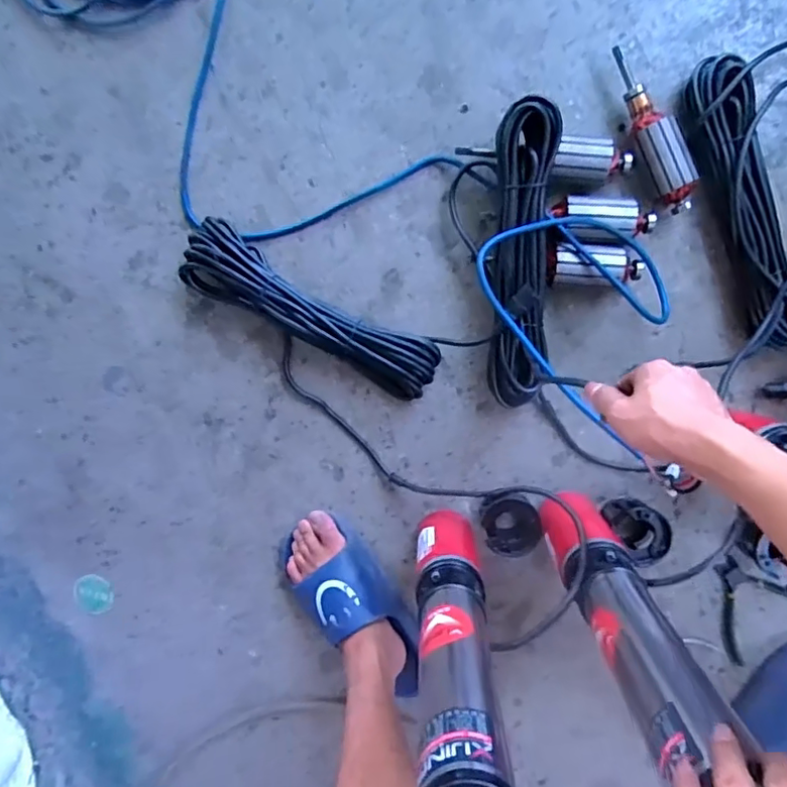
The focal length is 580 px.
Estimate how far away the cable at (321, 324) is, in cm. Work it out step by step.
Edges: (188, 240), (429, 384)
True size ≈ 36.0 cm
Apparent size = sqrt((429 - 188)^2 + (384 - 240)^2) = 281 px
Distance from the camera = focal length * true size / apparent size = 580 * 36.0 / 281 = 74.3 cm
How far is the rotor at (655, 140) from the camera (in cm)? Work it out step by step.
Edges: (614, 46), (687, 208)
True size ≈ 21.4 cm
Apparent size = sqrt((687 - 614)^2 + (208 - 46)^2) = 178 px
Distance from the camera = focal length * true size / apparent size = 580 * 21.4 / 178 = 69.7 cm
